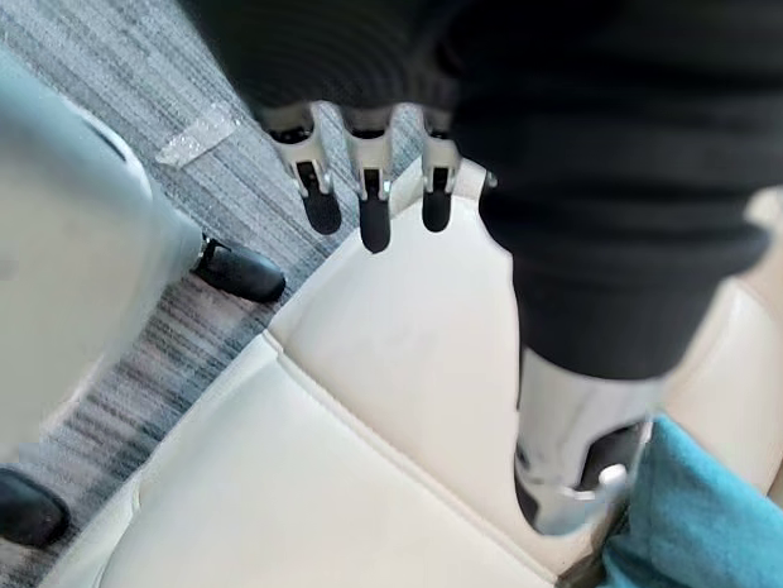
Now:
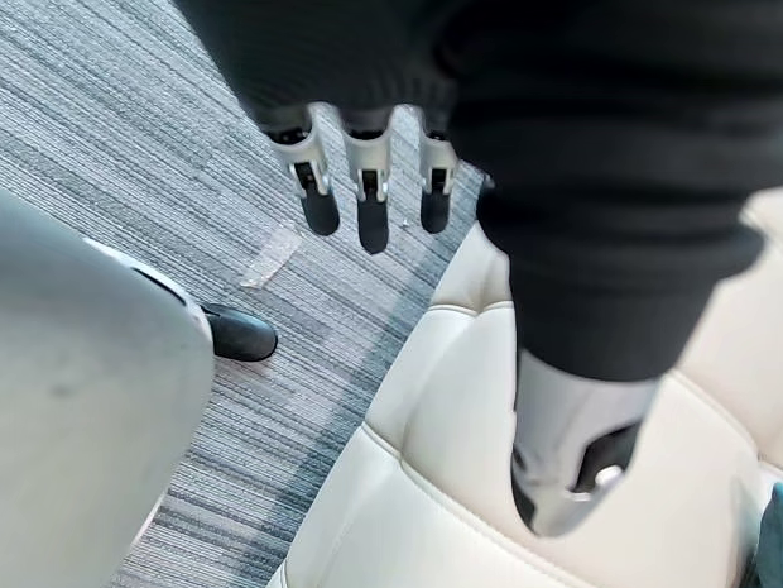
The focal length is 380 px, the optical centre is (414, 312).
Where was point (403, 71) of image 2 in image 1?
on the gripper
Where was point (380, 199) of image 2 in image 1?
on the gripper
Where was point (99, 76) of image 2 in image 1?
out of view
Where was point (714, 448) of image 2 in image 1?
hidden
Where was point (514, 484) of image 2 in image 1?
on the gripper
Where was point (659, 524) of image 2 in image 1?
hidden
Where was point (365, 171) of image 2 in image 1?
on the gripper
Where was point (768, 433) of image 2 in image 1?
hidden
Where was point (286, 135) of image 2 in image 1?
on the gripper
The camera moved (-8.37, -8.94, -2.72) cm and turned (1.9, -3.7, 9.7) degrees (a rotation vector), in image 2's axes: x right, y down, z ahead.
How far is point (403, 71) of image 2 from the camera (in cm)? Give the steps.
Same point in image 1: it moves with the camera, so can't triangulate
Depth by eye ≈ 6.3 cm
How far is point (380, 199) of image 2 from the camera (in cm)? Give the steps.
Same point in image 1: it moves with the camera, so can't triangulate
Depth by eye ≈ 17.9 cm
